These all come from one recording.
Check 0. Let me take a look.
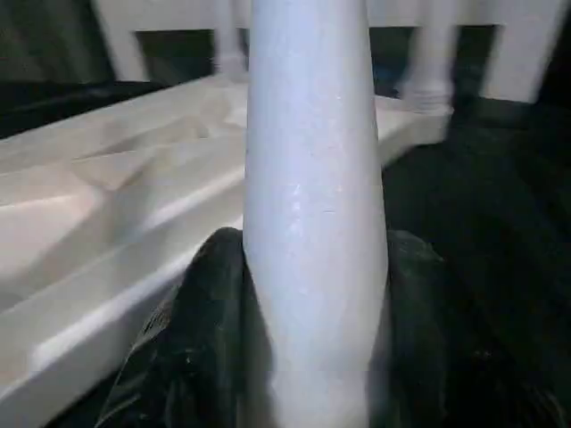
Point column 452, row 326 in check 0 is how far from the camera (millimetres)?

Estimated at 66 millimeters.

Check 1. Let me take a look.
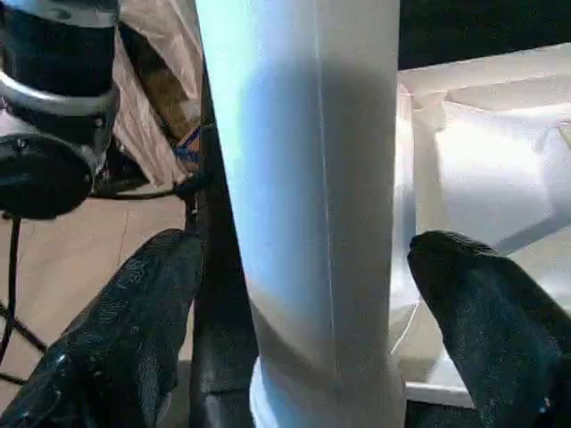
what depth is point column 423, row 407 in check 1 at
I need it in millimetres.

The depth is 216 millimeters.

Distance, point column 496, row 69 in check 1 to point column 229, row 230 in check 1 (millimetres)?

It comes to 315 millimeters.

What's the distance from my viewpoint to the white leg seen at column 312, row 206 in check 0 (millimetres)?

Maybe 87 millimeters.

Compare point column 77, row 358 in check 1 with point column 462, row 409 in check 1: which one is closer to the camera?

That's point column 77, row 358 in check 1.

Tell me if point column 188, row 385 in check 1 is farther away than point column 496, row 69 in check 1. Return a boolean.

false

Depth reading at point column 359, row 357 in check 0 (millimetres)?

The depth is 81 millimeters.

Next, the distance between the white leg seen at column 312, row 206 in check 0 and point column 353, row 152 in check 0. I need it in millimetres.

Close to 18 millimeters.

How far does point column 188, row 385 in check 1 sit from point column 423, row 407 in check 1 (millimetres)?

Close to 161 millimeters.

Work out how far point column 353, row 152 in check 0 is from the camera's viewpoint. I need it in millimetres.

Point column 353, row 152 in check 0 sits about 91 millimeters away.

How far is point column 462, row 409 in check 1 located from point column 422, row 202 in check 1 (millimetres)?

Just about 153 millimeters.

